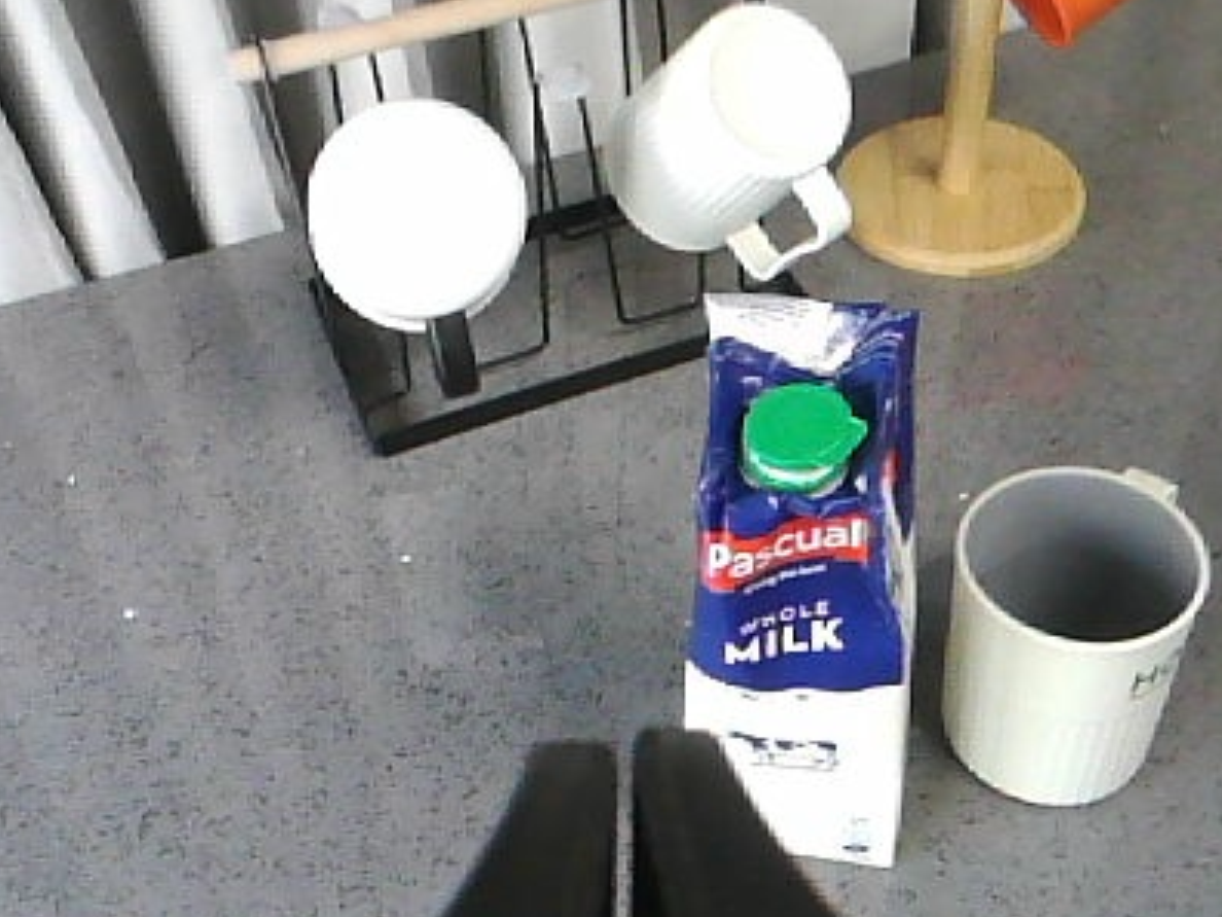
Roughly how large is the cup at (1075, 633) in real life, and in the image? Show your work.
Physical size ≈ 11.9 cm
Edges: (1058, 802), (1092, 471)
Size in the image = √((1092 − 1058)² + (802 − 471)²) = 333 px
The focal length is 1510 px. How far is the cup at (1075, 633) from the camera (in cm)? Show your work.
Depth = focal length × physical size / size in the image = 1510 × 11.9 / 333 = 54.0 cm
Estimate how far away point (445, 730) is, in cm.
59.2
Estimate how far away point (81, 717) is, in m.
0.605
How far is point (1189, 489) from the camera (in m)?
0.661
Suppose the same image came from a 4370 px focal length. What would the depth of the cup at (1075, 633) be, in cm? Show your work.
Depth = focal length × physical size / size in the image = 4370 × 11.9 / 333 = 156.2 cm
